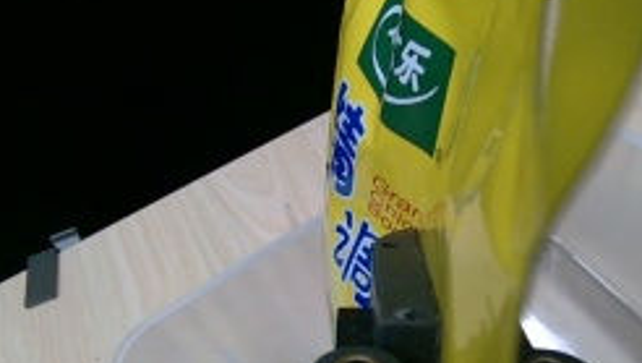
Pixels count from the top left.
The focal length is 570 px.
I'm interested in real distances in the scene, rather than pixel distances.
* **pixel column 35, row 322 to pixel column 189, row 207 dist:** 12.1 cm
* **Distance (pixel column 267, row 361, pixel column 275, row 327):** 2.4 cm
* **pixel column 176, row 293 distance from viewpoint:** 35.6 cm
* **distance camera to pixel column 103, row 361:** 33.5 cm
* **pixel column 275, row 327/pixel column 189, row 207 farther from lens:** pixel column 189, row 207
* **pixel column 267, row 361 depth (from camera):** 27.9 cm
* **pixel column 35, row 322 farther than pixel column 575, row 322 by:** 9.1 cm
